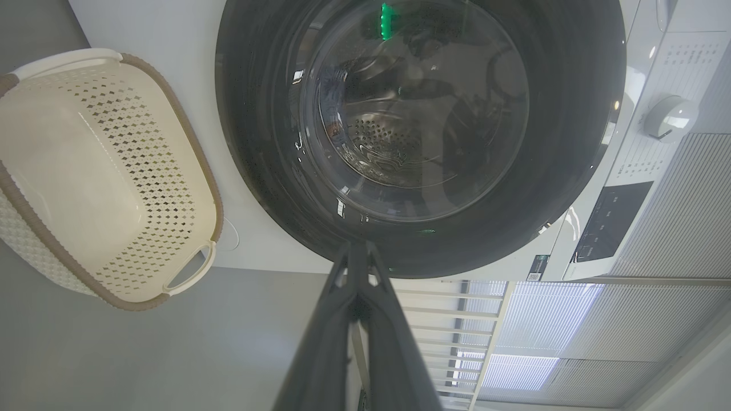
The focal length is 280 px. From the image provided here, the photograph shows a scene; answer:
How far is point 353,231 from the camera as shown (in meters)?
0.430
